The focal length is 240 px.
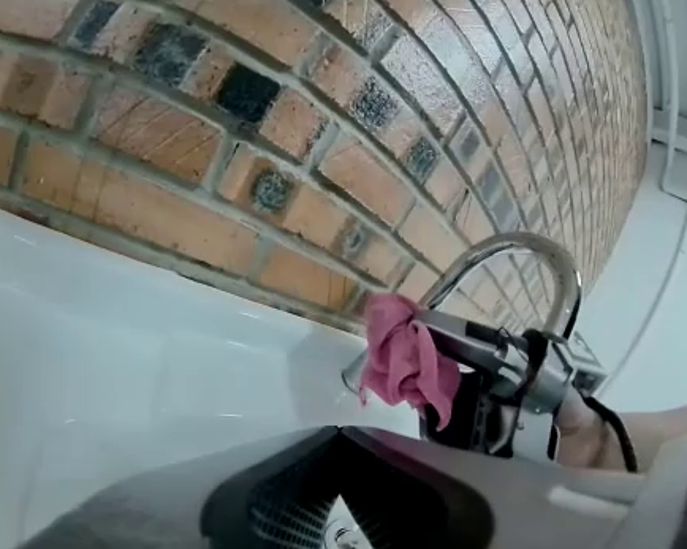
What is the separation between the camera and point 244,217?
8.16 inches

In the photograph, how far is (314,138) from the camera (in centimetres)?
20.2

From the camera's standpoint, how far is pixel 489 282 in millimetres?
434

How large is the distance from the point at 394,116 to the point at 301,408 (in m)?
0.313

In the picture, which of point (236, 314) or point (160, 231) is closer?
point (160, 231)

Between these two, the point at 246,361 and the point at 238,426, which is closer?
the point at 238,426

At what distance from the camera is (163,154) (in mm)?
155

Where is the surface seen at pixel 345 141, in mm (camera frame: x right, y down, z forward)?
(3, -127, 215)

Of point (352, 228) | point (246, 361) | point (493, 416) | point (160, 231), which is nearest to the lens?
point (493, 416)

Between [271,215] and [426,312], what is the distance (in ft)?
0.550

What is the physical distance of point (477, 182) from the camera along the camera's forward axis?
0.307 meters

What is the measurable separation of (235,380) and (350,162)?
9.27 inches

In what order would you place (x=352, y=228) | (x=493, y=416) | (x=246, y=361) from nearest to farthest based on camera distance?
(x=493, y=416) → (x=246, y=361) → (x=352, y=228)

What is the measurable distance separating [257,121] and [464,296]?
41.3 centimetres

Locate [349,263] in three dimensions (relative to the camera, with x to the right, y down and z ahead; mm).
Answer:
(7, -13, 278)

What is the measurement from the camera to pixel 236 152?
18.1 cm

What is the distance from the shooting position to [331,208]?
0.786ft

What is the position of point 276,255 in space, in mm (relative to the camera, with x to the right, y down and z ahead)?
(-68, -20, 237)

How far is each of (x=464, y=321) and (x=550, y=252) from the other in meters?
0.096

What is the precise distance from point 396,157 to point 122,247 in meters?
0.280

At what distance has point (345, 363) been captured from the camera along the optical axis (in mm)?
299

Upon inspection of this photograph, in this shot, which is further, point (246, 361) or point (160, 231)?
point (246, 361)

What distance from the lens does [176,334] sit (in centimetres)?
18.4
